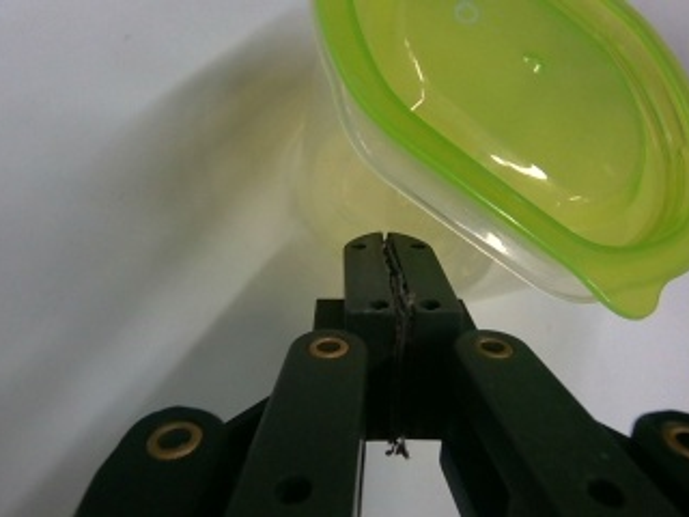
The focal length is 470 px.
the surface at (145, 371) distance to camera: 10.3 centimeters.
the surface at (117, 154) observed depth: 12.1 centimeters.
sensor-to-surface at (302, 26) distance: 16.9 centimeters.
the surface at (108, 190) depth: 11.6 centimeters.
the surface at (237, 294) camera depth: 11.9 centimeters.
